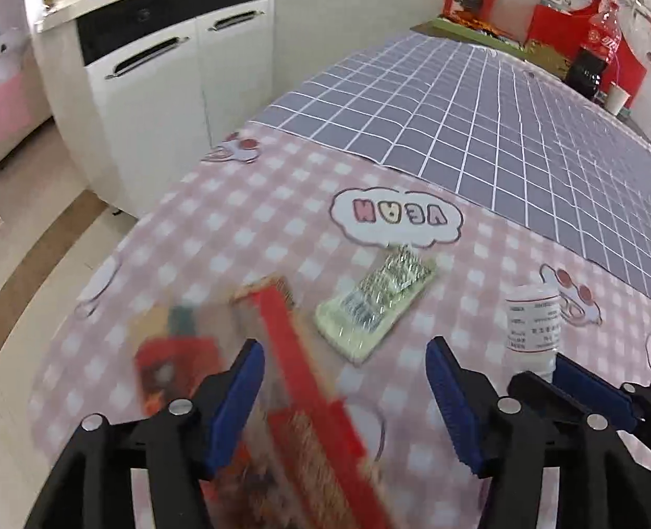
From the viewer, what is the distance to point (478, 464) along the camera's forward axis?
5.9cm

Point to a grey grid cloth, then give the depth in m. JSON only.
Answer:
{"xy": [500, 127], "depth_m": 0.330}

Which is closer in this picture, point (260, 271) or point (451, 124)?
point (260, 271)

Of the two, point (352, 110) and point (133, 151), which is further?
point (133, 151)

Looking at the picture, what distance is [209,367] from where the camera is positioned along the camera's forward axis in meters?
0.13

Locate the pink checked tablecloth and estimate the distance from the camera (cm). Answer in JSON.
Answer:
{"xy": [291, 211], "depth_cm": 21.5}

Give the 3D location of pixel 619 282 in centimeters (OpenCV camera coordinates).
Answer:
(26.9, 1.7, 20.3)

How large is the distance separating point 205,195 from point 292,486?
0.621ft

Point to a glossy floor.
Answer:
(4, 263)

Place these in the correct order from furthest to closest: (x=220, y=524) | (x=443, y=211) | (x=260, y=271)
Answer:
(x=443, y=211) > (x=260, y=271) > (x=220, y=524)

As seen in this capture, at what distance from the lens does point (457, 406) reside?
7.9cm

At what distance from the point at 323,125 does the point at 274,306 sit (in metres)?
0.20

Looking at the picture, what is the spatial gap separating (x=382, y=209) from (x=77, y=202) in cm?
157.2

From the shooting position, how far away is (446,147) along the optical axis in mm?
282

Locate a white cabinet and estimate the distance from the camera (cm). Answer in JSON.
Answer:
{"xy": [171, 96], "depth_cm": 87.5}

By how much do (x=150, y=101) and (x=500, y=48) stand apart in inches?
41.35

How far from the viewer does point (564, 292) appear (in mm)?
192

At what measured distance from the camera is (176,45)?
0.76 meters

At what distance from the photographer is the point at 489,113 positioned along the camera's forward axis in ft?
1.15

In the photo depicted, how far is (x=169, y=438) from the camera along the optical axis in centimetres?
6.4

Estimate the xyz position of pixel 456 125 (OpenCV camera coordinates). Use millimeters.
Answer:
(144, -155, 313)
